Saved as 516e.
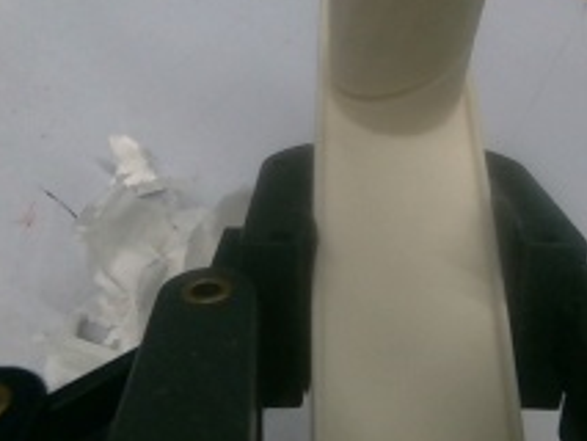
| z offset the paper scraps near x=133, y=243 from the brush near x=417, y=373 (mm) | 142 |
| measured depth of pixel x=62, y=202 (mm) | 231 |
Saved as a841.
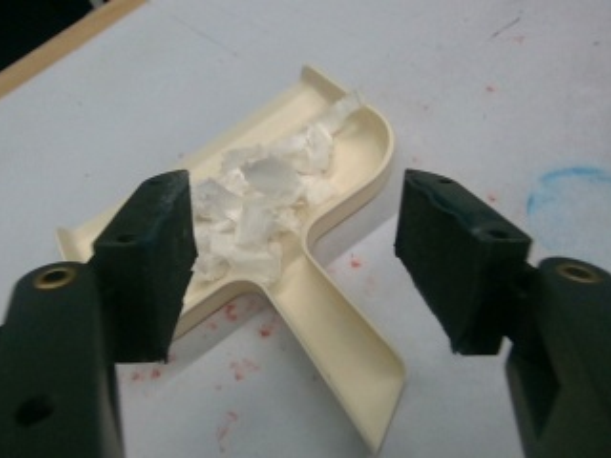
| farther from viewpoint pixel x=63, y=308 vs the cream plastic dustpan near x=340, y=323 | cream plastic dustpan near x=340, y=323 |
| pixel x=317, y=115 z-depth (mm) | 237 |
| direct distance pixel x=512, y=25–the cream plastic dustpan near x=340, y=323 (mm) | 207 |
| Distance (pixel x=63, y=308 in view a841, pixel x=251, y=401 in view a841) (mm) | 118 |
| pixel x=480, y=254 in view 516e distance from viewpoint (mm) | 85 |
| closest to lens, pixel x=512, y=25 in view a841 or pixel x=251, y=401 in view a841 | pixel x=251, y=401 in view a841 |
